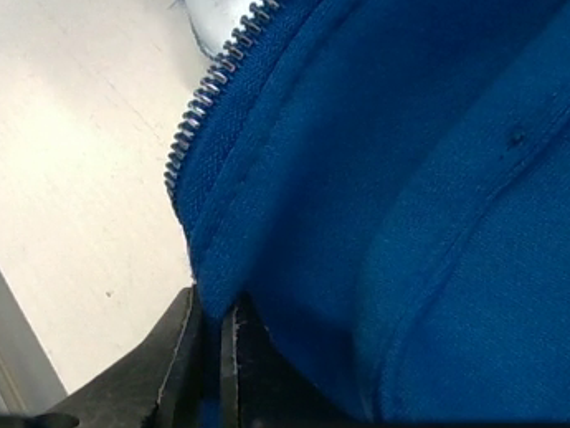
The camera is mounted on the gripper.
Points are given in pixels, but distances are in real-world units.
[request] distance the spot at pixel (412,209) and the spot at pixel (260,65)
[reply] around 3.9 cm
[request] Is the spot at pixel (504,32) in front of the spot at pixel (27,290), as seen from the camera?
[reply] yes
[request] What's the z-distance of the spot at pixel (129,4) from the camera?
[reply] around 31.5 cm
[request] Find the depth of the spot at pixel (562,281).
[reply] around 11.9 cm
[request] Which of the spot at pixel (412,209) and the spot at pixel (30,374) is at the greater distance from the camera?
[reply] the spot at pixel (30,374)
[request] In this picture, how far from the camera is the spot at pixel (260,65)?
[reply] around 10.1 cm
